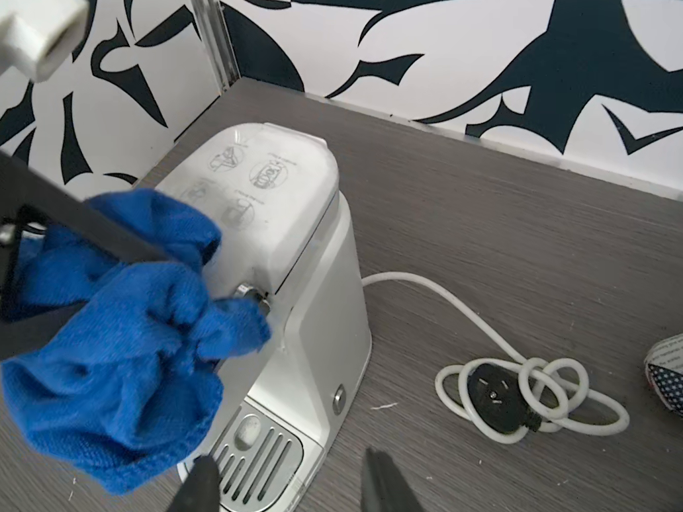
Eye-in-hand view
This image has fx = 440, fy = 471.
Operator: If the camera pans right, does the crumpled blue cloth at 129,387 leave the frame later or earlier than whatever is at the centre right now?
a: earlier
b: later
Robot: a
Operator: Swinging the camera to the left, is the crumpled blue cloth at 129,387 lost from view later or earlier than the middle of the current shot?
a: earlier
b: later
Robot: b
